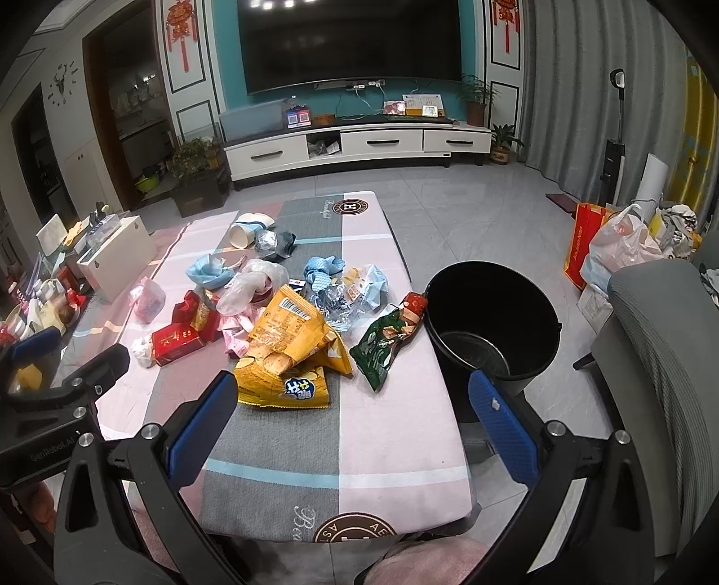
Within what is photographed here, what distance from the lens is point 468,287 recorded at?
0.46m

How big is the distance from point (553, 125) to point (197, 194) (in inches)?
112.77

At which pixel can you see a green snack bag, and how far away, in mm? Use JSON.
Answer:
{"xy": [389, 338], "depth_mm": 326}

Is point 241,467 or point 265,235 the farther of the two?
point 265,235

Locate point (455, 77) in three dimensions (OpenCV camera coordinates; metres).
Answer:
(0.788, -1.700, 1.595)

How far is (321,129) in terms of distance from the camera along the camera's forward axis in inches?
64.69

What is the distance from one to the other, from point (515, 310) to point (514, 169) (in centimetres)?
217.6

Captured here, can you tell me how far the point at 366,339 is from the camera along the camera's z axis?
12.52 inches

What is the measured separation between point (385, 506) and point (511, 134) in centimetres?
274.4

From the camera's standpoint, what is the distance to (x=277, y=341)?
28.0 centimetres

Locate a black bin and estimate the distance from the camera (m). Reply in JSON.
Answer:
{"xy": [492, 324], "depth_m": 0.483}

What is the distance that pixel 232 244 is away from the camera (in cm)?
52.8

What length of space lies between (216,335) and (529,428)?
40.4 centimetres

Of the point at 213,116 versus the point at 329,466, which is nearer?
the point at 329,466

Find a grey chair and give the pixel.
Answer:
(661, 360)

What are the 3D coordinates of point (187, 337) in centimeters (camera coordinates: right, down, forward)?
(-24.5, 6.5, 34.5)

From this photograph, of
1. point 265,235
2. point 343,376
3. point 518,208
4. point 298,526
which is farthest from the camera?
point 518,208

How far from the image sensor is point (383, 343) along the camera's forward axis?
1.056 ft

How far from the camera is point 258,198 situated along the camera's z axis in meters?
1.73

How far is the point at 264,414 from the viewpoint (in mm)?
286

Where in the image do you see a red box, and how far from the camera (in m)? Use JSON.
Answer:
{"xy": [178, 344], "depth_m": 0.335}

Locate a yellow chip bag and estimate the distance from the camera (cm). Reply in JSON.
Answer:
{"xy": [292, 347], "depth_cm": 26.8}
